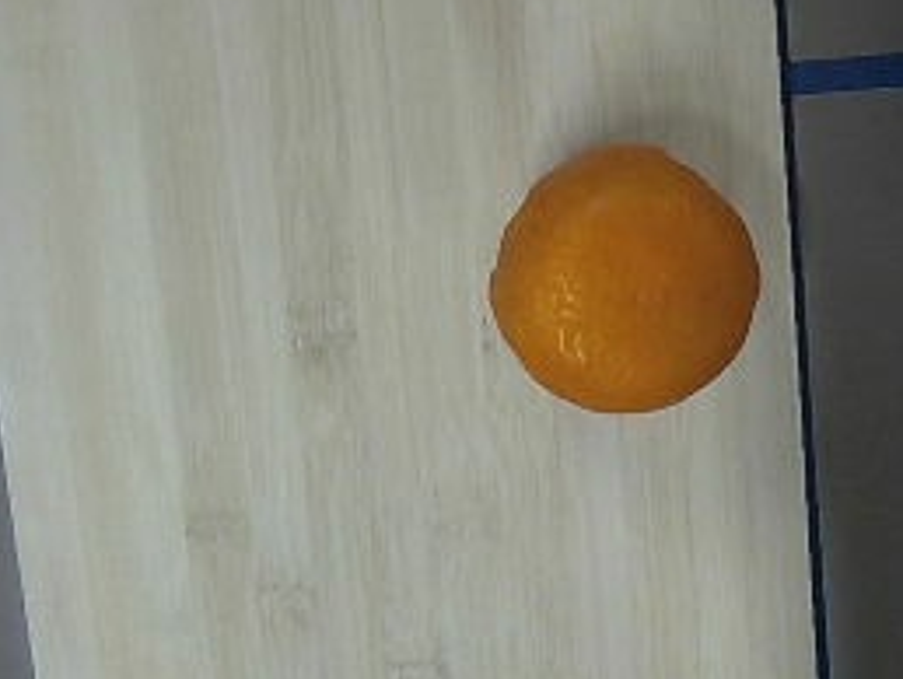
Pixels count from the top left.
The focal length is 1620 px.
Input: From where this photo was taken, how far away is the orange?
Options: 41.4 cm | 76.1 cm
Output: 41.4 cm
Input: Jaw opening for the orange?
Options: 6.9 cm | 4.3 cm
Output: 6.9 cm
